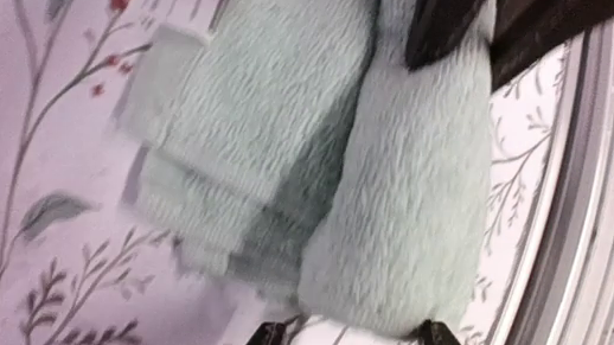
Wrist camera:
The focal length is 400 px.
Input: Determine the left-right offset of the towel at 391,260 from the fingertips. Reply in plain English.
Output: Relative to the jaws, the side-to-side position of the towel at 391,260 is 8 mm to the right.
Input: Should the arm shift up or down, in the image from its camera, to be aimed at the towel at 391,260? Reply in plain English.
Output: Going by the hand-eye camera, the hand must shift toward the towel at 391,260 up.
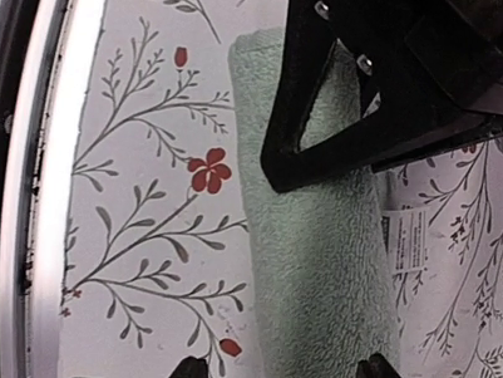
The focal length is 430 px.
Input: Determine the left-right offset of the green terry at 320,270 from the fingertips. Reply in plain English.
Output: Relative to the jaws, the side-to-side position of the green terry at 320,270 is 14 mm to the right.
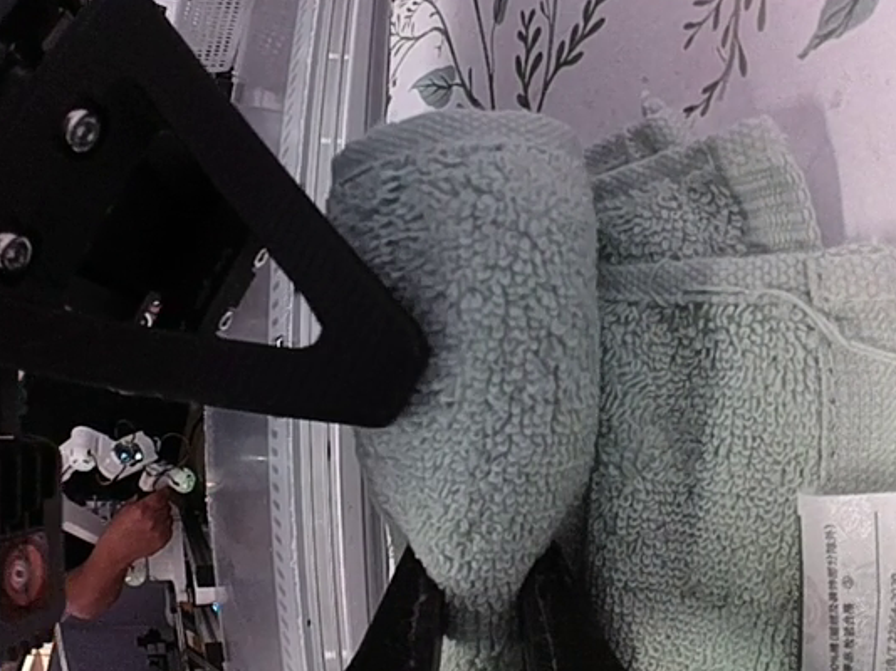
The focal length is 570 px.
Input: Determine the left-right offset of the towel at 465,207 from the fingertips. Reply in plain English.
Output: Relative to the jaws, the side-to-side position of the towel at 465,207 is 3 mm to the left.
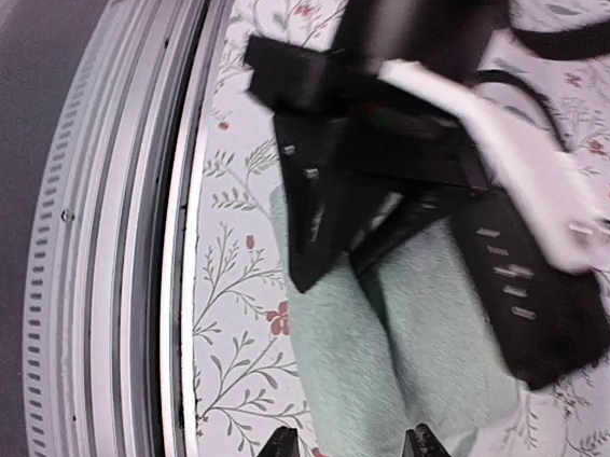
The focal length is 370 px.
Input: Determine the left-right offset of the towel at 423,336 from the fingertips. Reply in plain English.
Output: Relative to the jaws, the side-to-side position of the towel at 423,336 is 36 mm to the right.
